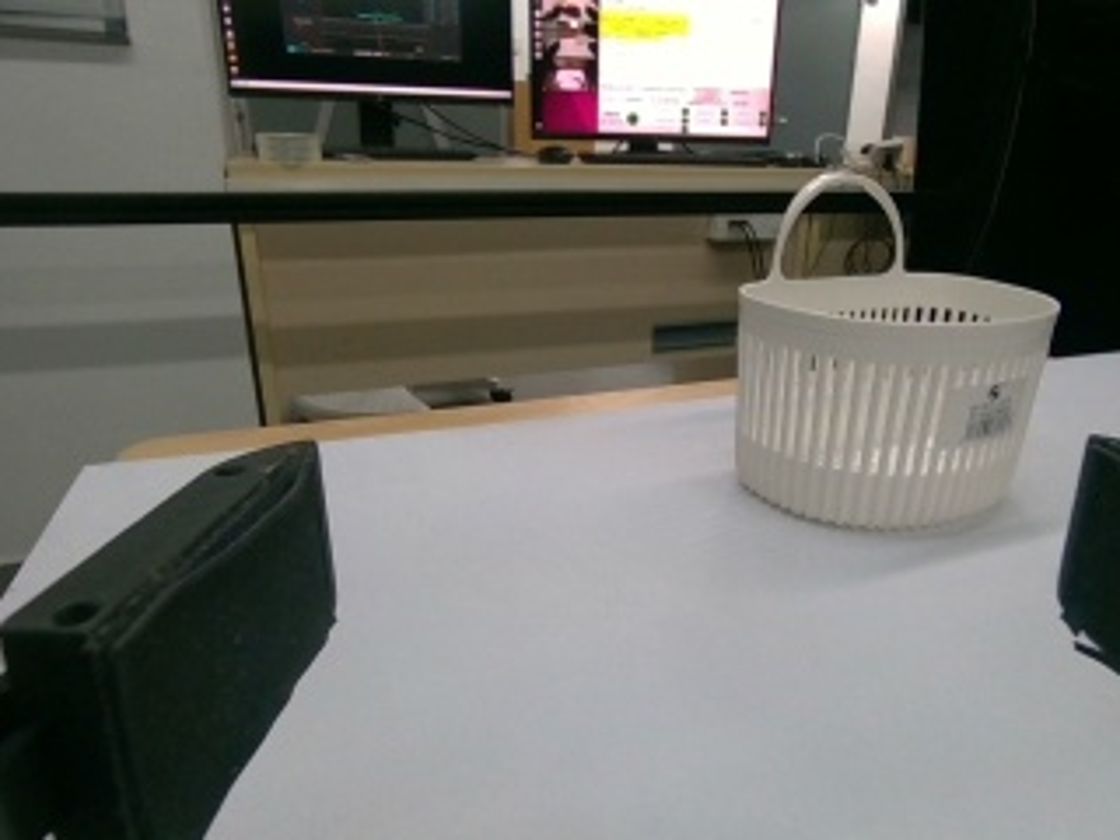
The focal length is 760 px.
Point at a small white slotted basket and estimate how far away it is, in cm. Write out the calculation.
Pixel: (887, 358)
Edges: (740, 320), (1030, 401)
Size in pixels = √((1030 − 740)² + (401 − 320)²) = 301 px
Actual size ≈ 13.9 cm
Depth = focal length × actual size ÷ size in pixels = 760 × 13.9 ÷ 301 = 35.1 cm
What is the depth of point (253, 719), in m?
0.072
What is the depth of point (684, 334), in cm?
168.9
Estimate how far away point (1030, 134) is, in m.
1.201
